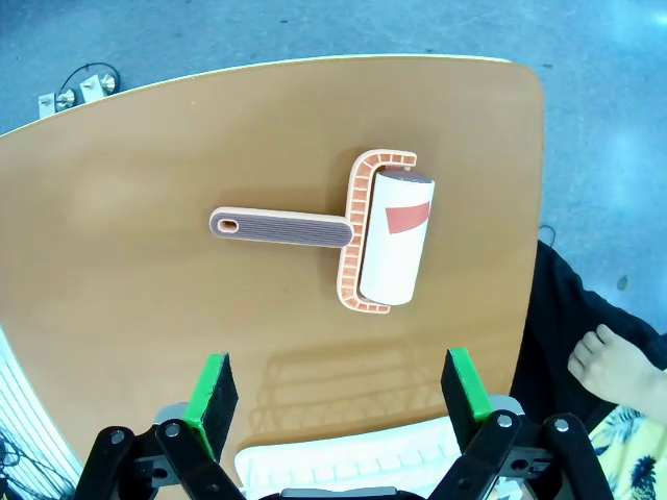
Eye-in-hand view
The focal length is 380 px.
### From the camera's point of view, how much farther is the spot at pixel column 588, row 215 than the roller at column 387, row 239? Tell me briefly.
Approximately 101.5cm.

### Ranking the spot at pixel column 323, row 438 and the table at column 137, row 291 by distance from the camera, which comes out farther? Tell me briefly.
The spot at pixel column 323, row 438 is the farther one.

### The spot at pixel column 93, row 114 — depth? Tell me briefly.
It's 25.4cm away.

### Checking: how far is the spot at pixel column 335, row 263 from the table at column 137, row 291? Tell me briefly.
Straight line: 18.4cm.

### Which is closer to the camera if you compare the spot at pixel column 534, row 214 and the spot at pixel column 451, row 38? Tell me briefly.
It looks like the spot at pixel column 534, row 214 is nearer.

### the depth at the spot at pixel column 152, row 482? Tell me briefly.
About 8.4cm from the camera.

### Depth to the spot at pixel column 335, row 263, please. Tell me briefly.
Estimated at 33.0cm.

